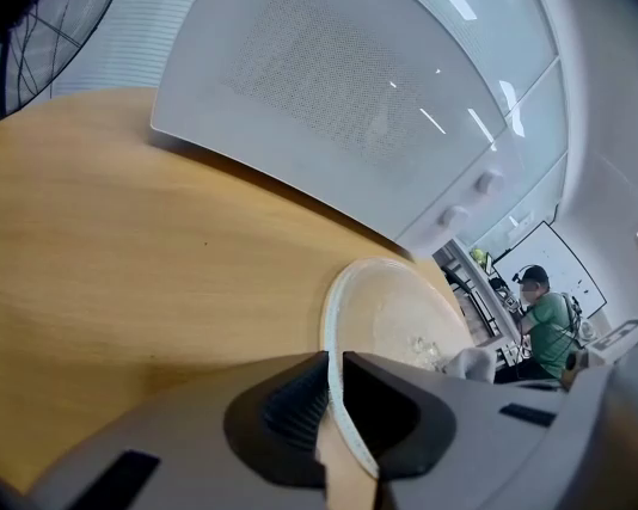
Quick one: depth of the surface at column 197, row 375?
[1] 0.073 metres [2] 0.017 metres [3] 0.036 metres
1
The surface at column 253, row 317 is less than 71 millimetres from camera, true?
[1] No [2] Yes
1
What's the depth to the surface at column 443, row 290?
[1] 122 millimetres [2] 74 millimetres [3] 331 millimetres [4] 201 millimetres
3
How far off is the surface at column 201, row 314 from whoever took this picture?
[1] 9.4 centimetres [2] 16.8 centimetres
1
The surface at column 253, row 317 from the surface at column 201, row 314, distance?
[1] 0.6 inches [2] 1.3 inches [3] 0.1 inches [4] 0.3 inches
2
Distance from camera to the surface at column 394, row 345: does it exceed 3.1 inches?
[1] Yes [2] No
1
